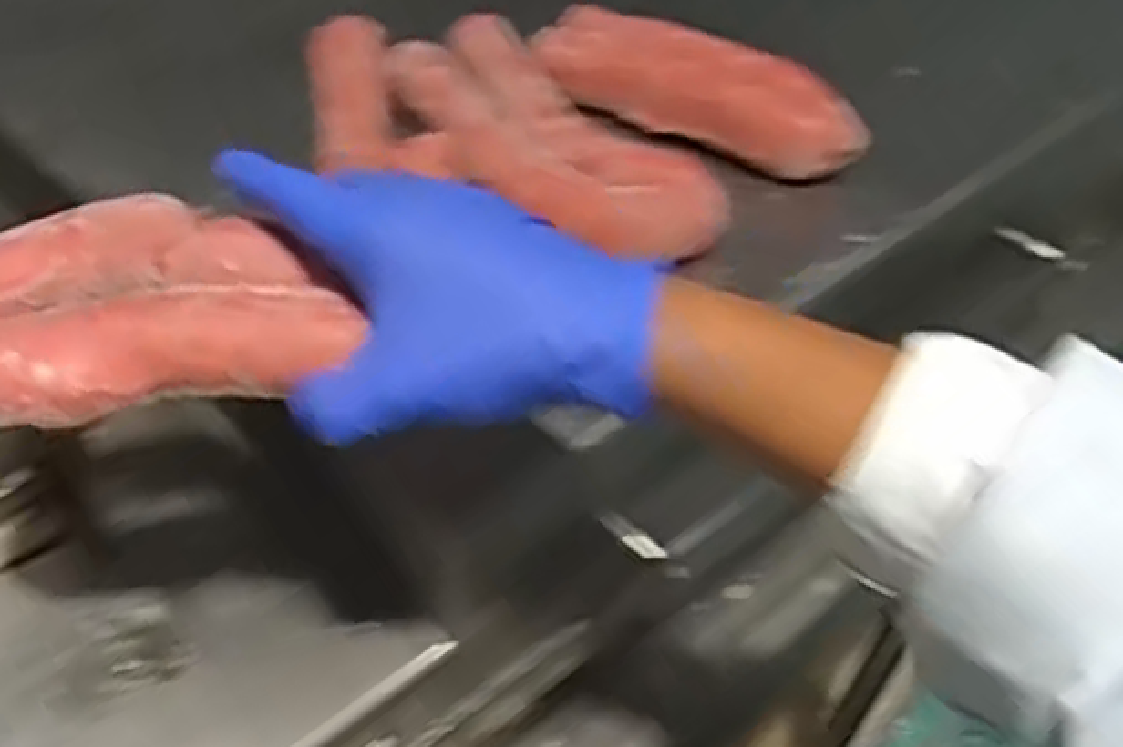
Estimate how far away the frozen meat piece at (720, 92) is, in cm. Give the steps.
Endpoints: (539, 30), (866, 149)
Actual size ~ 20.1 cm
Apparent size = sqrt((866 - 539)**2 + (149 - 30)**2) = 348 px
Focal length ~ 1160 px
Distance from the camera = focal length * actual size / apparent size = 1160 * 20.1 / 348 = 67.0 cm
